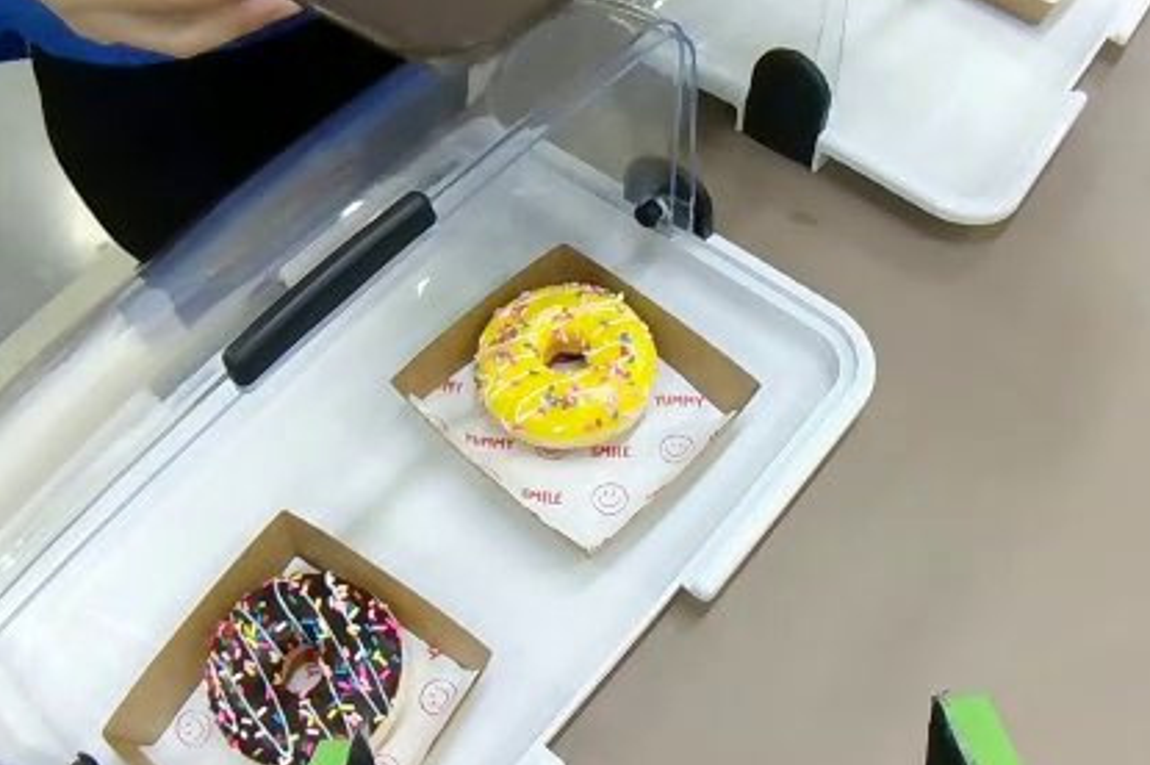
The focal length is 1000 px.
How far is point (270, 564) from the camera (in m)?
0.46
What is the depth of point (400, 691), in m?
0.42
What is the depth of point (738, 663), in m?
0.47
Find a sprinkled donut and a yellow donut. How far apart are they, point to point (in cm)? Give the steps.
Sprinkled donut: at (306, 652), depth ≈ 42.1 cm
Yellow donut: at (566, 356), depth ≈ 51.7 cm
Difference across the image ≈ 17.6 cm
Depth difference = 51.7 − 42.1 = 9.6 cm
Total distance = √(difference across the image² + depth difference²) = √(17.6² + 9.6²) = 20.0 cm
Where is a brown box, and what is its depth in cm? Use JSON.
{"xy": [139, 722], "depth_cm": 42.2}
